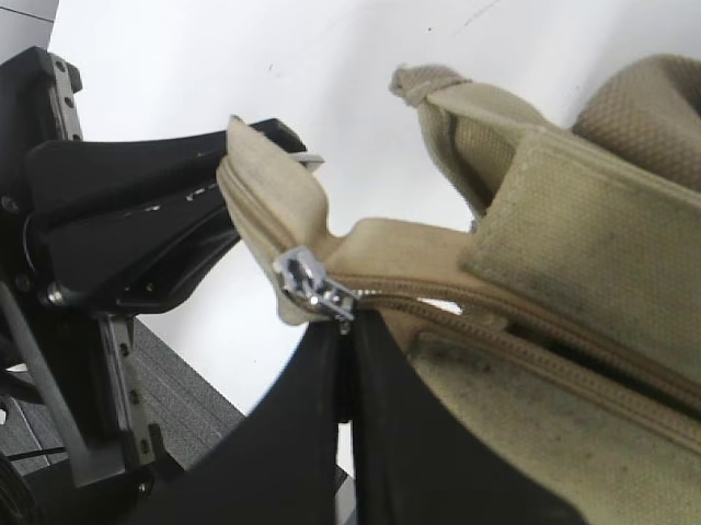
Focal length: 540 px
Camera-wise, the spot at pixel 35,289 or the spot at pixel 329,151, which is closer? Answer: the spot at pixel 35,289
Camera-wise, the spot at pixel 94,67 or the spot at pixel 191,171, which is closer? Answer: the spot at pixel 191,171
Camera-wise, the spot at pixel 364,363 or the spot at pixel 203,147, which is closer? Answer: the spot at pixel 364,363
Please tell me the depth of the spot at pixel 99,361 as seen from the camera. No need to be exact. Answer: 0.19 meters
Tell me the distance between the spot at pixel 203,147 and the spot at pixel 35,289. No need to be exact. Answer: 0.08 meters
